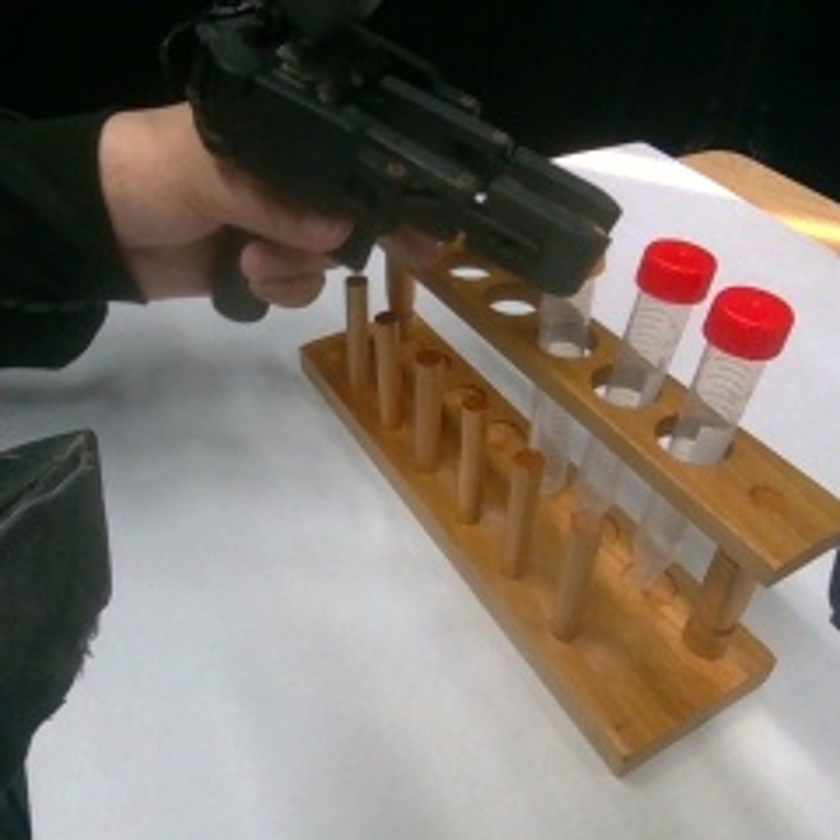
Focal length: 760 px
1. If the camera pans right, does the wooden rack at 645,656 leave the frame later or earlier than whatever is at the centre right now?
Later
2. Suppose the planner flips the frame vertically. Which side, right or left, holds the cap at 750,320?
Right
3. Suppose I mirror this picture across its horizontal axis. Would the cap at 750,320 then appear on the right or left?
Right
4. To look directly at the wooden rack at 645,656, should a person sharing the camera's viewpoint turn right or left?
Right
